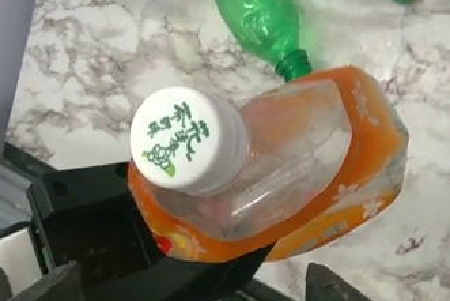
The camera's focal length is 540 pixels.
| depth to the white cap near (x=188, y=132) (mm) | 146 |
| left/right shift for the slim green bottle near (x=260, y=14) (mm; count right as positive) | 50 |
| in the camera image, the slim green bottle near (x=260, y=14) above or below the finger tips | above |
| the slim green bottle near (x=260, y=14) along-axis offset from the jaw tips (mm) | 348 |
